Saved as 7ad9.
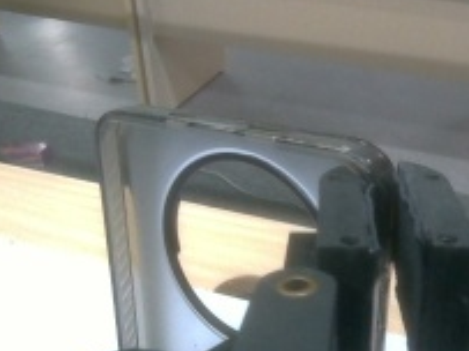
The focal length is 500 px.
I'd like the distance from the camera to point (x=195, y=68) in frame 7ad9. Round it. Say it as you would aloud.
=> seven feet
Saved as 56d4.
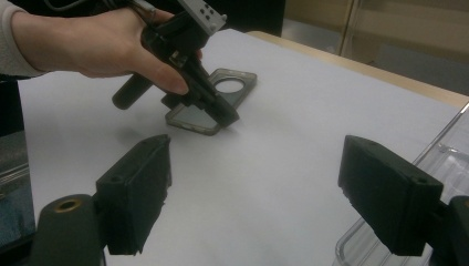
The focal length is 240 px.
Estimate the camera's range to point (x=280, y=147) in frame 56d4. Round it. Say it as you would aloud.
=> one foot
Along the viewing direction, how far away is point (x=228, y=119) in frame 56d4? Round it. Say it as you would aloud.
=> one foot
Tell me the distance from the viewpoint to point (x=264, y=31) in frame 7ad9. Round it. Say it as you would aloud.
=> five feet
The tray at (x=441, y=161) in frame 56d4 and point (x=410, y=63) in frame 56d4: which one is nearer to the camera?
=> the tray at (x=441, y=161) in frame 56d4
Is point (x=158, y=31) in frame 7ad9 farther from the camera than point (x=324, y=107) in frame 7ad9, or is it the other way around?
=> point (x=324, y=107) in frame 7ad9
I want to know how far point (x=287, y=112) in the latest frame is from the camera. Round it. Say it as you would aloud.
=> one foot
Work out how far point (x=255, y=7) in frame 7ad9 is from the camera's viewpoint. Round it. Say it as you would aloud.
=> five feet
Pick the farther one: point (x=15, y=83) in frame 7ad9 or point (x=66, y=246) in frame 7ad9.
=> point (x=15, y=83) in frame 7ad9
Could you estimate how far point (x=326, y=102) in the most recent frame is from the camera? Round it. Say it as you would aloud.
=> one foot
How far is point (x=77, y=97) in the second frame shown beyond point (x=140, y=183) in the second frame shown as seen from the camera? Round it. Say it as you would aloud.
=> one foot
